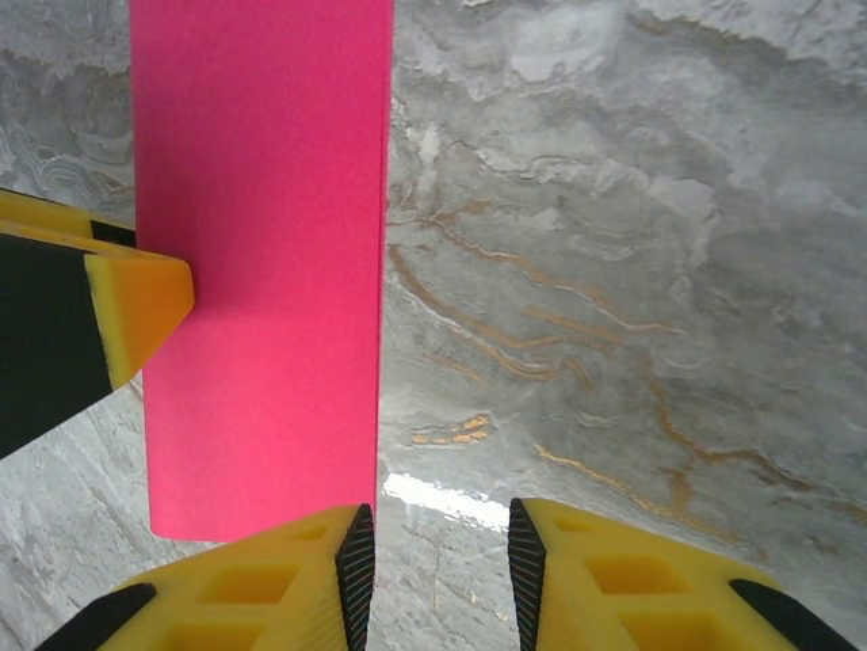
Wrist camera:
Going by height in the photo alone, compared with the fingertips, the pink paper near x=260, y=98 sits higher.
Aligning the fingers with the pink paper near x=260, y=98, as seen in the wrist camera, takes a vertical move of 7 centimeters up.
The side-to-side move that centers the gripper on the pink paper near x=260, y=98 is 5 centimeters left.
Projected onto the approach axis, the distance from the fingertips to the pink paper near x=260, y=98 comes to 10 centimeters.
